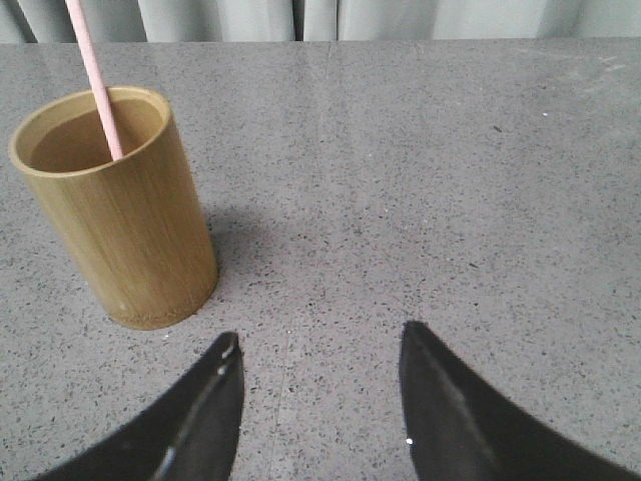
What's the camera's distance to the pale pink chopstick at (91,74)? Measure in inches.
About 10.5 in from the camera.

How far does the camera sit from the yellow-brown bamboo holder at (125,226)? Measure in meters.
Close to 0.252 m.

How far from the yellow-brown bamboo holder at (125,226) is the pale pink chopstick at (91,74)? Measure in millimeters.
About 86 mm apart.

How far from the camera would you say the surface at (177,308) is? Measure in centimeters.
Somewhere near 31.0 cm.

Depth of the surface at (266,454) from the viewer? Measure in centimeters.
The depth is 26.0 cm.

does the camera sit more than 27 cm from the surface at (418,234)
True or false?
True.

